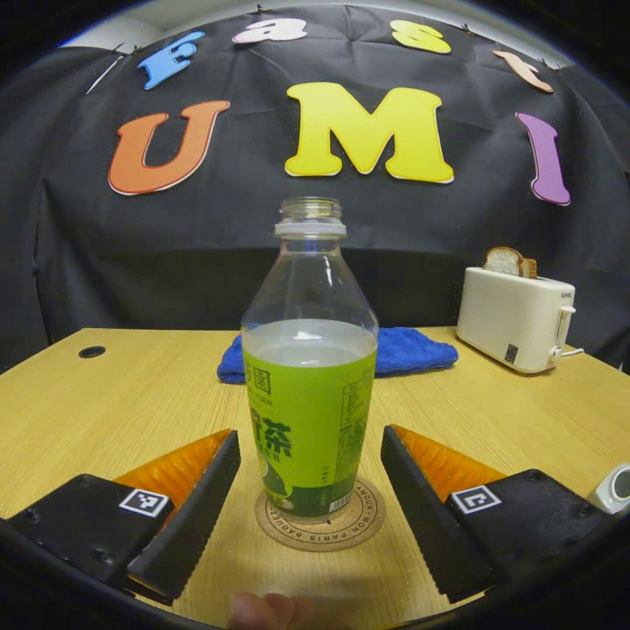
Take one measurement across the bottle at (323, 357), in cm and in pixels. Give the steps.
Physical size ~ 5.1 cm
Edge pixels: (243, 357), (375, 357)
Size in pixels = 375 - 243 = 132 px
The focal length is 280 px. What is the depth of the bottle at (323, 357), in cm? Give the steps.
Distance = focal length * physical size / size in pixels = 280 * 5.1 / 132 = 10.8 cm
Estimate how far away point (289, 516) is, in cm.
12.5
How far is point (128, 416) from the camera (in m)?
0.226
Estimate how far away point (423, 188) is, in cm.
41.8
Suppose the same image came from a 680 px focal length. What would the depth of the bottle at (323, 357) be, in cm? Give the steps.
Distance = focal length * physical size / size in pixels = 680 * 5.1 / 132 = 26.3 cm
